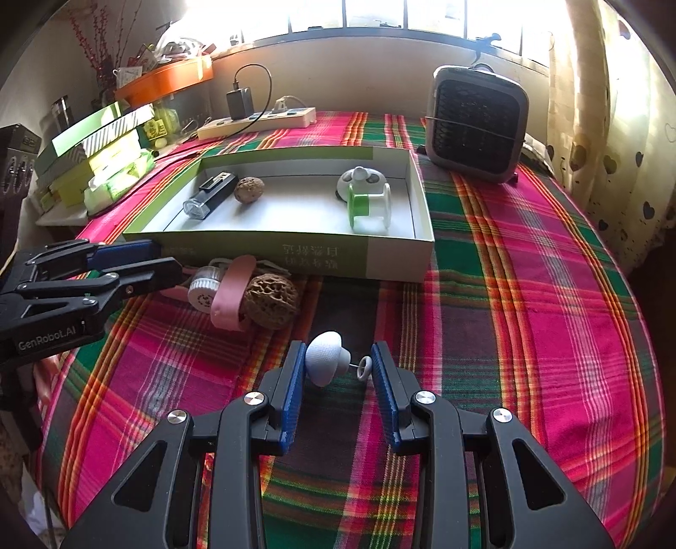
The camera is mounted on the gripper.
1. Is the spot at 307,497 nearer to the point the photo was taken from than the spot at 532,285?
Yes
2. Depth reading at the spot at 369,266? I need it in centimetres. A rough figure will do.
15
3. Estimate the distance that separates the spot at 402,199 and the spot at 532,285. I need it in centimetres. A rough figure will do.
14
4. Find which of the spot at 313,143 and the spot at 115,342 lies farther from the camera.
spot at 313,143
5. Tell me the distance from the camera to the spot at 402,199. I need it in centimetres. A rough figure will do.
22
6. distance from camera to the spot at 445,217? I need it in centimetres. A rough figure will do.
21
